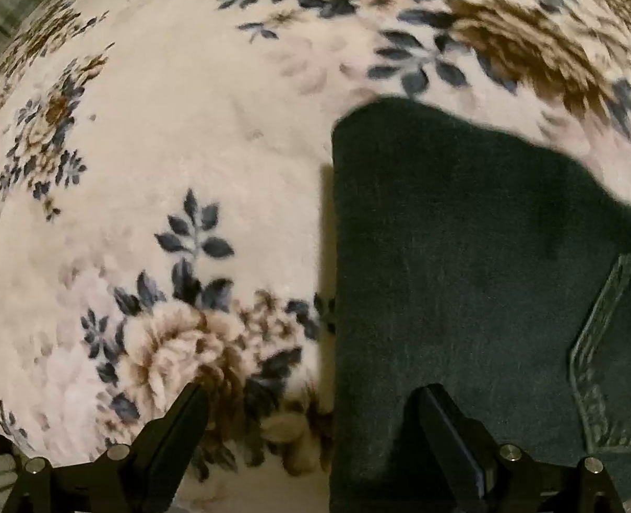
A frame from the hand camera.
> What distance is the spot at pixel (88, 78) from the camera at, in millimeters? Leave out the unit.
245
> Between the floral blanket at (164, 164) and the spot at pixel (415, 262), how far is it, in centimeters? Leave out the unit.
17.7
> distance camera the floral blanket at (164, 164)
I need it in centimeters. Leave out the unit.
20.0
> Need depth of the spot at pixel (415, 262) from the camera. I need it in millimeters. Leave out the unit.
133
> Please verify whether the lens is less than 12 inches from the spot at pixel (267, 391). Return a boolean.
true
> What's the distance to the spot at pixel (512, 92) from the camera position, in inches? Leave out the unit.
6.6
